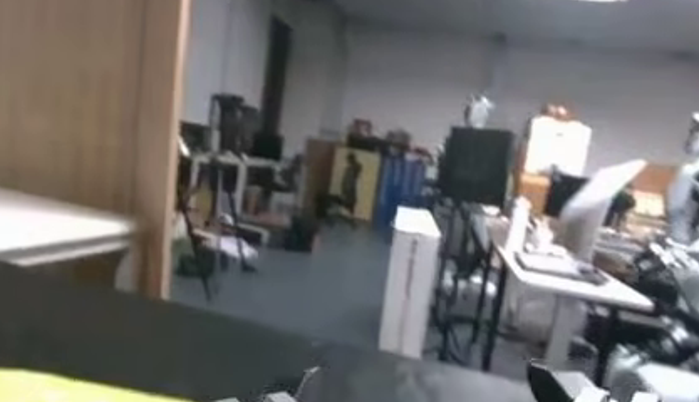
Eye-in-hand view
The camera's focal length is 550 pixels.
Give me the range from the camera to pixel <0, 349>. I need it in m.

0.59 meters, roughly.

Give me the depth of pixel <678, 245>. I need it in m.

Looks like 2.50 meters.

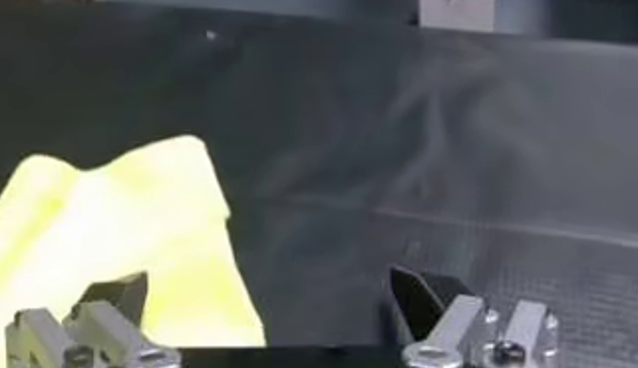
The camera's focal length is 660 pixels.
Give me the range from the camera to pixel <6, 287>. I need it in m.

0.25 meters, roughly.

Give me the depth of pixel <138, 122>. I need it in m.

Looks like 0.32 meters.

